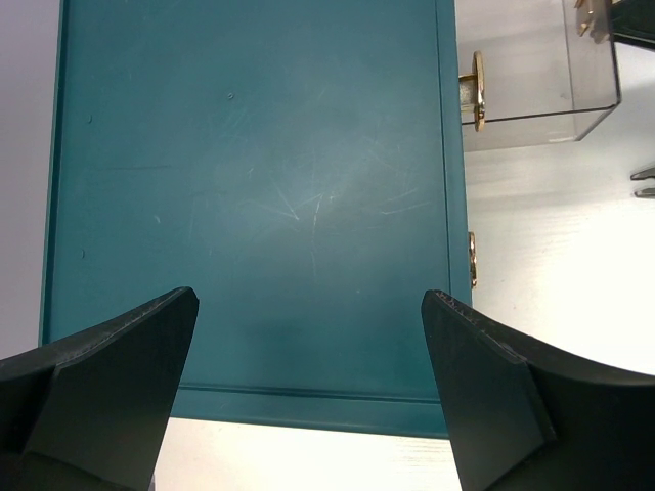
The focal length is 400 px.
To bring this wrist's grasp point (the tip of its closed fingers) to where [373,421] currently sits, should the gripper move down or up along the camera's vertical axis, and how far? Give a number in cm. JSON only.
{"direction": "down", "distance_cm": 5.5}

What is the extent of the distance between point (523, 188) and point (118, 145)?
0.34 meters

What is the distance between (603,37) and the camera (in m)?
0.27

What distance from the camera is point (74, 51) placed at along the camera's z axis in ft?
0.80

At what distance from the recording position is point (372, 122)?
0.611 feet

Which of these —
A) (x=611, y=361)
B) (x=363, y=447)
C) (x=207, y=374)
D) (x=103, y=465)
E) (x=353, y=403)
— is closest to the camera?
(x=103, y=465)

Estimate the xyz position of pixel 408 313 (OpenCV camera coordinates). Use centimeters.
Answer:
(3.6, 2.6, 17.1)

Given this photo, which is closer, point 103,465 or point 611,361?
point 103,465

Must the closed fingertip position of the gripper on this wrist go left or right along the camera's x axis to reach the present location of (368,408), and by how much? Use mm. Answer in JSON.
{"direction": "right", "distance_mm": 25}

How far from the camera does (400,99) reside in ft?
0.60

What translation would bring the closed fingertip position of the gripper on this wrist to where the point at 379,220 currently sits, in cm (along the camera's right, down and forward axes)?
(3.0, -3.1, 3.0)

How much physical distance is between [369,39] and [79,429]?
7.55 inches

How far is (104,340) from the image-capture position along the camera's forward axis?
0.301 ft

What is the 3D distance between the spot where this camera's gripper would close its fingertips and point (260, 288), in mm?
50

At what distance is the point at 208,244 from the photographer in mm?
203

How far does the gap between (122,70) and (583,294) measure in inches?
15.75

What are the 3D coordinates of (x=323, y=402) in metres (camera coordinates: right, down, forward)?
(0.000, 0.066, 0.175)

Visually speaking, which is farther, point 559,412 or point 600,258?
point 600,258

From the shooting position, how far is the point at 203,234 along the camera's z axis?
20.5 cm

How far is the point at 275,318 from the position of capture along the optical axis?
188 millimetres

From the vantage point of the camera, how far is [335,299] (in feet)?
0.59

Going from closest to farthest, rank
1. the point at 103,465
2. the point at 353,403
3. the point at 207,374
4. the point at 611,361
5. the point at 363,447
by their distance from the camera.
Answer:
the point at 103,465, the point at 353,403, the point at 207,374, the point at 611,361, the point at 363,447

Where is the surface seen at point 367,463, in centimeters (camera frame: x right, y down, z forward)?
(4.4, 21.0, 39.3)

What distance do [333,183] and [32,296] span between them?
0.37 m

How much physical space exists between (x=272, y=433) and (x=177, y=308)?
339mm

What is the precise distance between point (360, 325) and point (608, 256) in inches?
11.73

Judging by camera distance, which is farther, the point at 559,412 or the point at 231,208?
the point at 231,208
